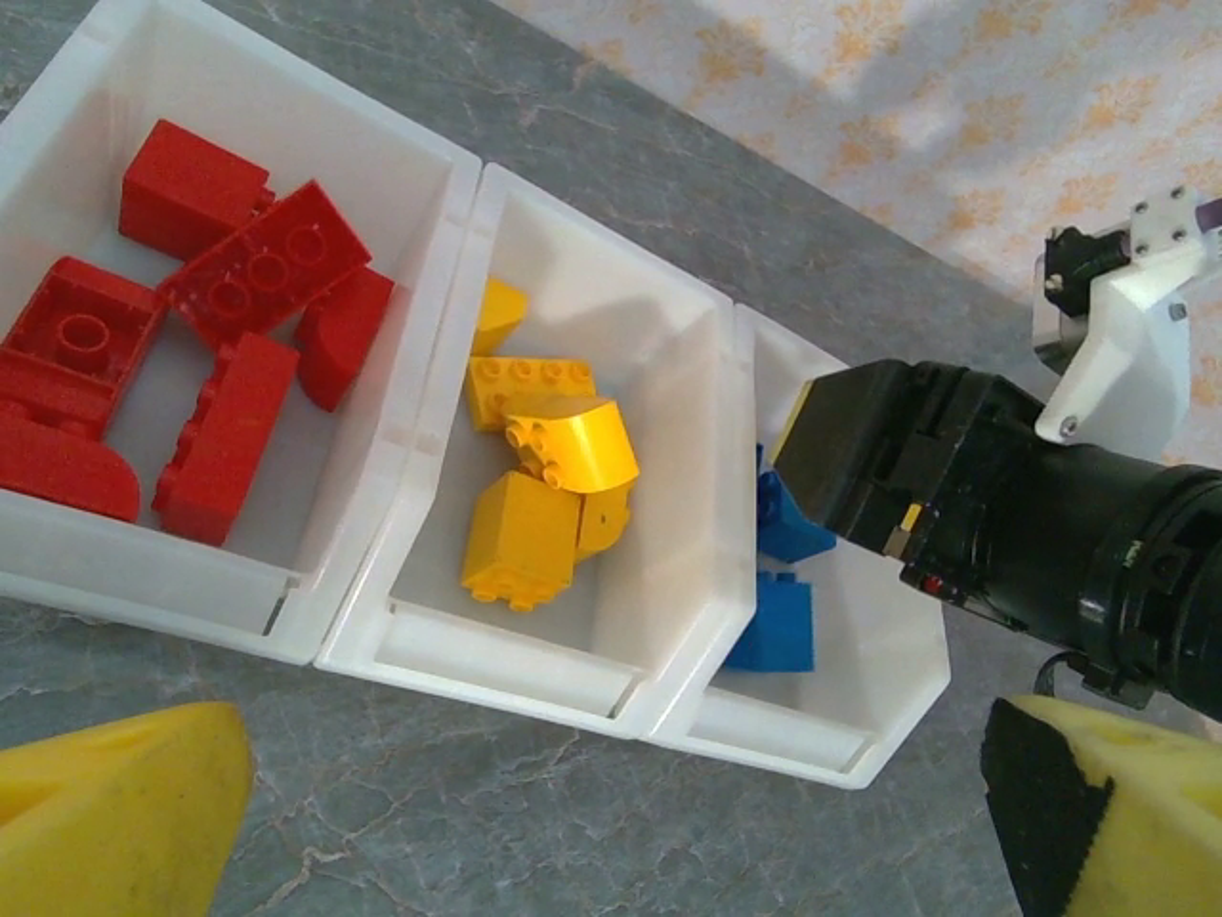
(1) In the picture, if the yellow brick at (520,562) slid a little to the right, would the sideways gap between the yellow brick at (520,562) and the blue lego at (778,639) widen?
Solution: no
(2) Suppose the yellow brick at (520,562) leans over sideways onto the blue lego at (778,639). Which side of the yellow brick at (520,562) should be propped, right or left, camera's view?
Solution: right
